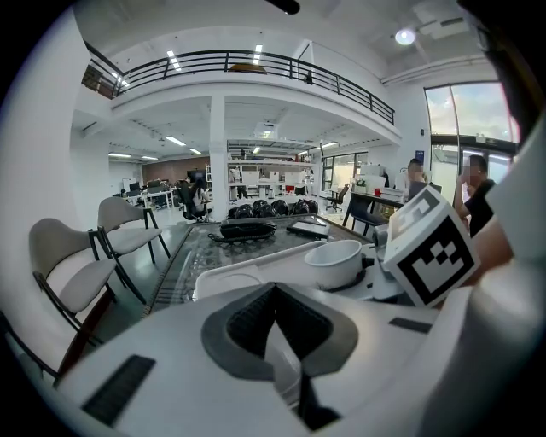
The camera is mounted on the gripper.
(1) For this image, determine the depth of pixel (336,140).
Solution: From the lens, pixel (336,140) is about 4.37 m away.
(2) Which sits closer to the camera, pixel (215,148) or pixel (360,241), in this frame?
Solution: In this photo, of pixel (215,148) and pixel (360,241), the one closer to the camera is pixel (360,241).
(3) Looking at this photo, would you say pixel (225,173) is nearer to the camera than pixel (194,125)? Reply YES or NO.
Solution: YES
(4) ok so pixel (299,106) and pixel (363,206), which one is further away from the camera in this shot
Solution: Looking at pixel (299,106) and pixel (363,206), the one further back is pixel (299,106).
(5) What is the direct line distance between pixel (225,173) and pixel (336,140)?
Solution: Measured point to point, pixel (225,173) and pixel (336,140) are 4.66 m apart.
(6) Length of the straight line joining pixel (360,241) and pixel (299,106)?
Solution: The Euclidean distance from pixel (360,241) to pixel (299,106) measures 2.85 m.
